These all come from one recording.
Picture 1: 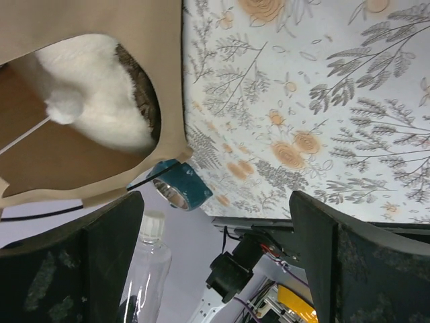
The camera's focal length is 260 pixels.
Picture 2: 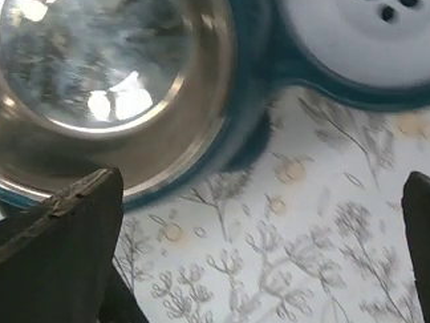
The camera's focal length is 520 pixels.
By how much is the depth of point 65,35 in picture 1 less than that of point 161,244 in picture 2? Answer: 87 mm
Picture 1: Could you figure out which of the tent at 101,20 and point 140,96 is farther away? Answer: Point 140,96
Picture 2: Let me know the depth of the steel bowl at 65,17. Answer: 205 mm
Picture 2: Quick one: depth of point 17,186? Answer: 206 mm
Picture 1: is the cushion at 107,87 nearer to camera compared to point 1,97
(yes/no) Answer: Yes
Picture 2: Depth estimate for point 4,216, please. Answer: 278 mm
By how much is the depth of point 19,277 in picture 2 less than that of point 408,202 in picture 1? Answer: 128 mm
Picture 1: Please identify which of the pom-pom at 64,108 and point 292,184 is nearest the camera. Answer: The pom-pom at 64,108
